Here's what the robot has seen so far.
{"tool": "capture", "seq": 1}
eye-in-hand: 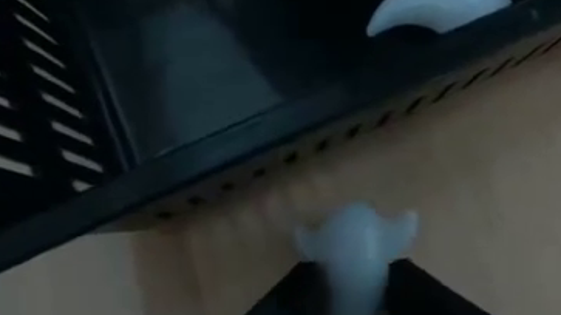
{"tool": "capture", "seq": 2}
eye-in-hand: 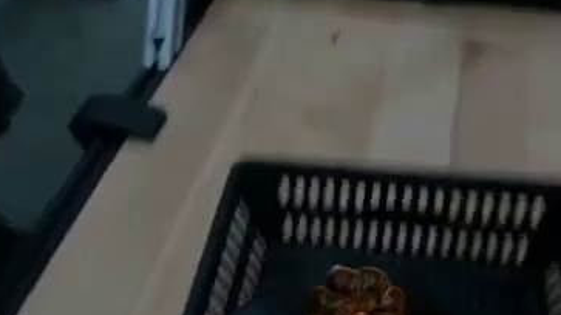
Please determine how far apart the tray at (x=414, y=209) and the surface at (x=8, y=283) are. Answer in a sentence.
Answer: The segment joining the tray at (x=414, y=209) and the surface at (x=8, y=283) has a length of 20.8 centimetres.
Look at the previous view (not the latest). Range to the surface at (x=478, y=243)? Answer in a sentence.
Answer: Looking through the camera, the surface at (x=478, y=243) is about 10.5 centimetres away.
